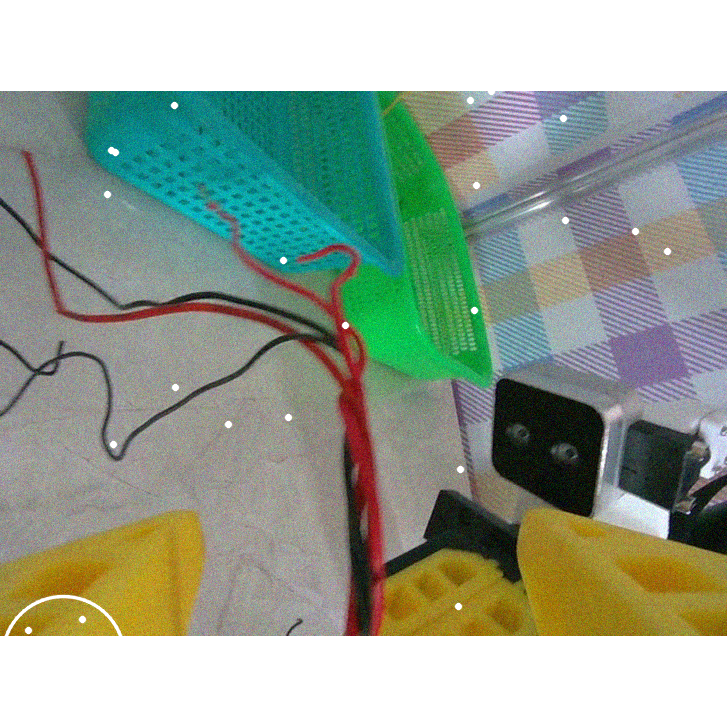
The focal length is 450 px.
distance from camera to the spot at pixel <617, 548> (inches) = 2.8
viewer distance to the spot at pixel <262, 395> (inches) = 13.7
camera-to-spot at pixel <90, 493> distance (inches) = 8.6
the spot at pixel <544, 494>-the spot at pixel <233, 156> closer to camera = spot at pixel <544, 494>
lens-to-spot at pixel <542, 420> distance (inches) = 5.7
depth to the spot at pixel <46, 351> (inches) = 8.7
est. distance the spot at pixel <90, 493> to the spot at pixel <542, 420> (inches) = 8.3
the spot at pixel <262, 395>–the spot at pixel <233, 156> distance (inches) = 6.8
